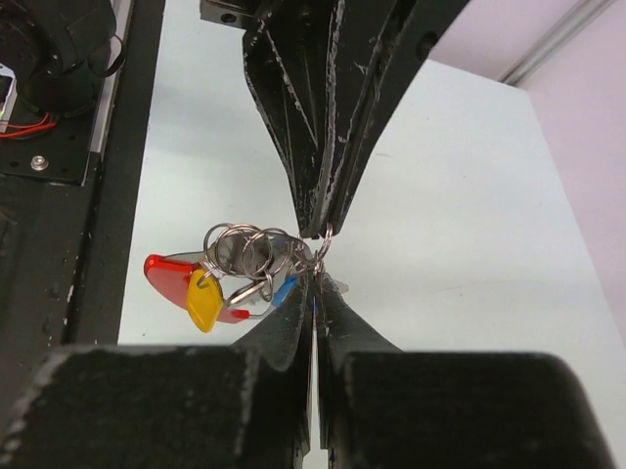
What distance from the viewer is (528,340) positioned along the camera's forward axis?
20.19 inches

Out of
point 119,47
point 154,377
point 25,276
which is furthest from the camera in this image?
point 119,47

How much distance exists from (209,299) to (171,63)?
408mm

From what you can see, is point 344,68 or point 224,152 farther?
point 224,152

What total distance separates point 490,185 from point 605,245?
0.22m

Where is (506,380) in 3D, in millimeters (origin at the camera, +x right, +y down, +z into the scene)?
(16, 12, 33)

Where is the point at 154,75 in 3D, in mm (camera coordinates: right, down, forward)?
(-200, -198, 465)

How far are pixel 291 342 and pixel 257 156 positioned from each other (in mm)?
411

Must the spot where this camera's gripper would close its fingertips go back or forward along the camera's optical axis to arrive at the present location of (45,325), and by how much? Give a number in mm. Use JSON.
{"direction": "forward", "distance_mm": 162}

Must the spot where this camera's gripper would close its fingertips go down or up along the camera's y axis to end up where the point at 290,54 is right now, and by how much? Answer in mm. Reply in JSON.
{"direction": "up", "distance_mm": 89}

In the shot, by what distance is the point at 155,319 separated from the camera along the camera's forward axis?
13.79 inches

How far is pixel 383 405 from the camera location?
32 mm

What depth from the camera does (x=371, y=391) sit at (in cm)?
3.2

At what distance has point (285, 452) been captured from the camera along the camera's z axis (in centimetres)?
6.2

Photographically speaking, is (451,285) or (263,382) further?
(451,285)

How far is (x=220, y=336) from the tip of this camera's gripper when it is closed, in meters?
0.25

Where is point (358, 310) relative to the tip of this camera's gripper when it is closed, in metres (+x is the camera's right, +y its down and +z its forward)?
(0.048, 0.067, 0.286)

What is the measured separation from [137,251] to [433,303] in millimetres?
346

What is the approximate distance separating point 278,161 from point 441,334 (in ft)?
0.96

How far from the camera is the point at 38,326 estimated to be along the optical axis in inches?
12.17

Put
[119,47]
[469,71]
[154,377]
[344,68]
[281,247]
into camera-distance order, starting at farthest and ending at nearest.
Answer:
[469,71]
[119,47]
[281,247]
[344,68]
[154,377]

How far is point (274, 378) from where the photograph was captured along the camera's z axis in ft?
0.14

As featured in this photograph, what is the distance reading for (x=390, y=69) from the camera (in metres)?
0.13

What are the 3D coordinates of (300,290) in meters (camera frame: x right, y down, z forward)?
(-0.005, 0.017, 0.120)

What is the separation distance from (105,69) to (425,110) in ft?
1.54

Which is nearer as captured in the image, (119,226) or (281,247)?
(281,247)

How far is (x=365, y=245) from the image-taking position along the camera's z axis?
47.7 cm
